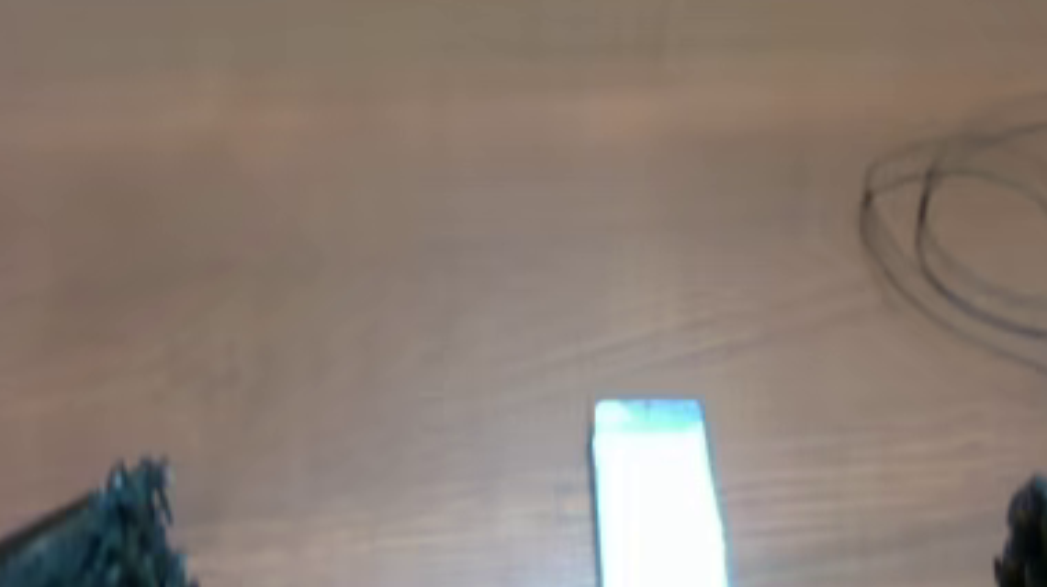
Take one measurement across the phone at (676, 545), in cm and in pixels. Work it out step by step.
Actual size ≈ 7.6 cm
Edges: (600, 551), (724, 542)
Size in the image = √((724 − 600)² + (551 − 542)²) = 124 px
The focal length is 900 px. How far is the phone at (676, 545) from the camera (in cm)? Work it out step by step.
Distance from the camera = focal length × actual size / size in the image = 900 × 7.6 / 124 = 55.2 cm
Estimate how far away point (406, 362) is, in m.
0.584
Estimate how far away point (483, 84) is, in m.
0.744
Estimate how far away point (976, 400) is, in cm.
63.7
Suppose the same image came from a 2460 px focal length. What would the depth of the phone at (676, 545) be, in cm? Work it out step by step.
Distance from the camera = focal length × actual size / size in the image = 2460 × 7.6 / 124 = 150.8 cm
